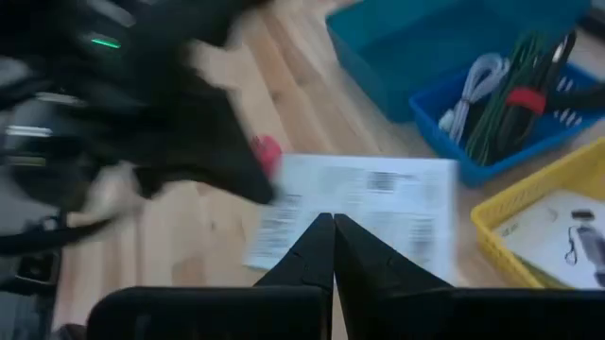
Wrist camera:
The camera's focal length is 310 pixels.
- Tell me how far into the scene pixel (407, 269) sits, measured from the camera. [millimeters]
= 65
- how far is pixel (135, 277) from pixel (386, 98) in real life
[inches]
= 13.7
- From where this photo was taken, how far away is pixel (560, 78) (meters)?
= 0.305
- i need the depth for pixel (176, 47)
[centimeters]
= 13.0
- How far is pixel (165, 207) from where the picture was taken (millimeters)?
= 390
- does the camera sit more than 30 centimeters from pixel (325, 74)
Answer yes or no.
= yes
